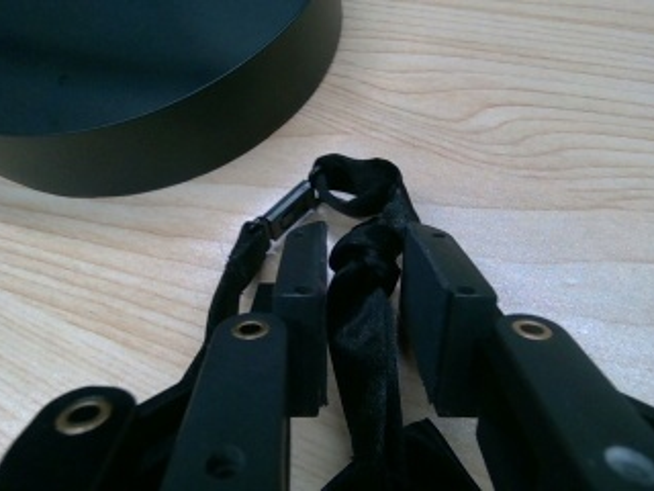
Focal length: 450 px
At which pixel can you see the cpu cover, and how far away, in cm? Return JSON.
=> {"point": null, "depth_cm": null}
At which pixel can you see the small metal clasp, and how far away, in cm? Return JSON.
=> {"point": [291, 209], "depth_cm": 11.1}
